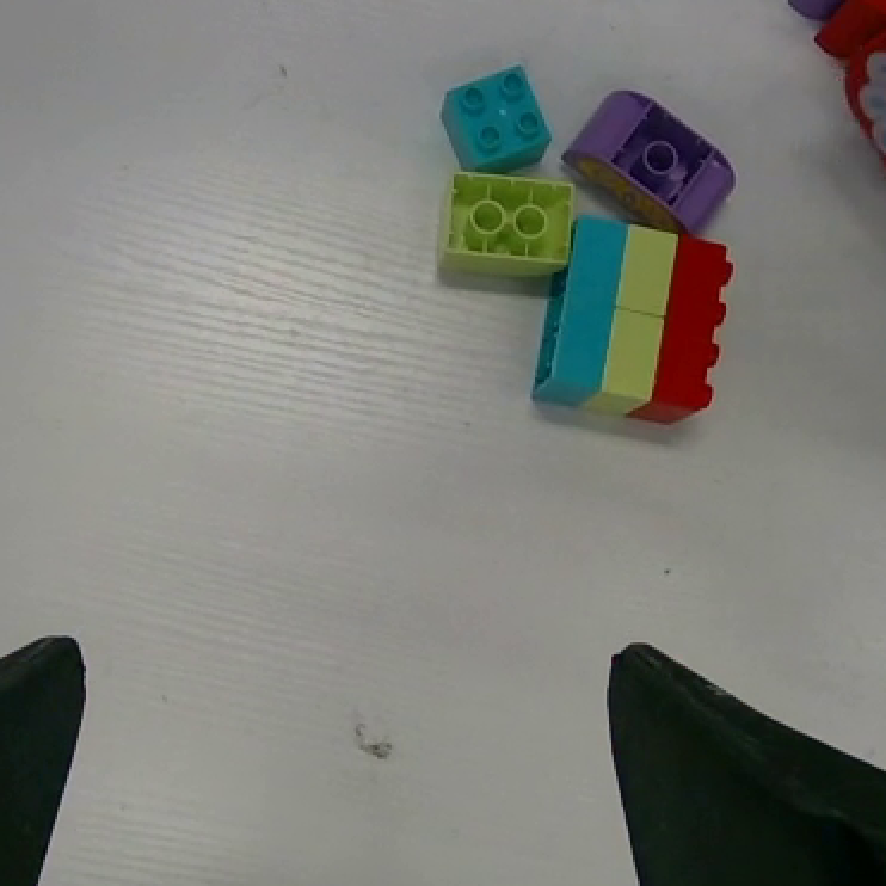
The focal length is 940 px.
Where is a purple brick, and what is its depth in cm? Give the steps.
Position in the image: (665, 175)
Edges: (592, 120), (714, 212)
Apparent size = √((714 - 592)² + (212 - 120)²) = 153 px
Real size ≈ 5.8 cm
Distance = focal length · real size / apparent size = 940 · 5.8 / 153 = 35.6 cm
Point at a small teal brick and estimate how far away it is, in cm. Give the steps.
Position in the image: (495, 127)
Edges: (477, 79), (512, 171)
Apparent size = √((512 - 477)² + (171 - 79)²) = 98 px
Real size ≈ 3.5 cm
Distance = focal length · real size / apparent size = 940 · 3.5 / 98 = 33.6 cm
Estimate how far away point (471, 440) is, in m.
0.365
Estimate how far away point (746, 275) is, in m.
0.373
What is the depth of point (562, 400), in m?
0.357
